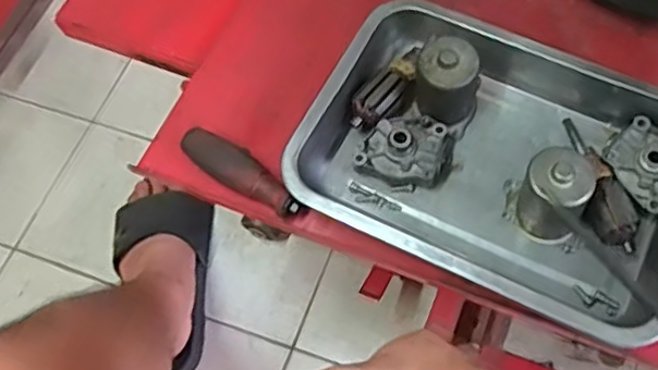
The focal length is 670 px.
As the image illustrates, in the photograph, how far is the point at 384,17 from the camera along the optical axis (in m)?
0.573

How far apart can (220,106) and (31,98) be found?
0.574 metres

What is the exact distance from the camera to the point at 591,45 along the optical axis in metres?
0.583

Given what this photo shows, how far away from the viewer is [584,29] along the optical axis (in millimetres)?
590

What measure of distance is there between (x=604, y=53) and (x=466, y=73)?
0.530 ft

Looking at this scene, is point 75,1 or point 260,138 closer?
point 260,138

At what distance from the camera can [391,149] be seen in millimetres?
541

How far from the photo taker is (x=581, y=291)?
499 mm

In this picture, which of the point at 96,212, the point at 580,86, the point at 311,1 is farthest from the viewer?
the point at 96,212

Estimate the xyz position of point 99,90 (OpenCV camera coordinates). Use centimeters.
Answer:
(-32.6, -14.0, 102.1)

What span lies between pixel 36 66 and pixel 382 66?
688 millimetres

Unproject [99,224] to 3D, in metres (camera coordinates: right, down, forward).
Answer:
(-0.307, 0.052, 0.975)

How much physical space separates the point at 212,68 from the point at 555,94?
0.308 metres

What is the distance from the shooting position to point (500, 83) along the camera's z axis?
582 millimetres

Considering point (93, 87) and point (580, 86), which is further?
point (93, 87)

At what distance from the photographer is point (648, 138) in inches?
20.32

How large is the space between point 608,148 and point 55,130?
79.1cm

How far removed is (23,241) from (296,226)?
555 millimetres

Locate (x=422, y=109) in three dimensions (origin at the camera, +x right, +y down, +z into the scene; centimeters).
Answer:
(8.3, -6.6, 57.5)

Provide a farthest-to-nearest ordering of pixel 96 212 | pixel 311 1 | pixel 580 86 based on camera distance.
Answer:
1. pixel 96 212
2. pixel 311 1
3. pixel 580 86

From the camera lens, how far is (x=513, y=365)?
2.473ft

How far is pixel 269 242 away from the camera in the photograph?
2.983 ft
